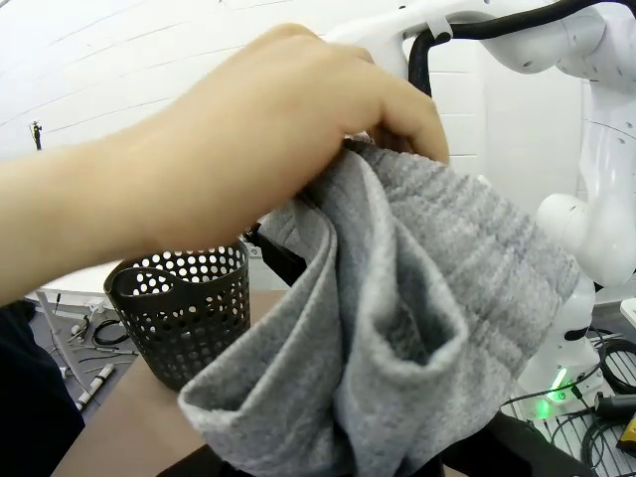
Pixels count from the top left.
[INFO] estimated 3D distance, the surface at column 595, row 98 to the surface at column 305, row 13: 1.36m.
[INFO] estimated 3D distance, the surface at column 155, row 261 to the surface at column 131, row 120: 1.33m.
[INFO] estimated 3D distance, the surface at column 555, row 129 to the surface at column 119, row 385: 1.90m.
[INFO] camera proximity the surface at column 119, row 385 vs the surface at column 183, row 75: The surface at column 119, row 385.
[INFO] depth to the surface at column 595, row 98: 0.41m.
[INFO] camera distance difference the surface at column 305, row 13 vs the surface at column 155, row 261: 0.72m.
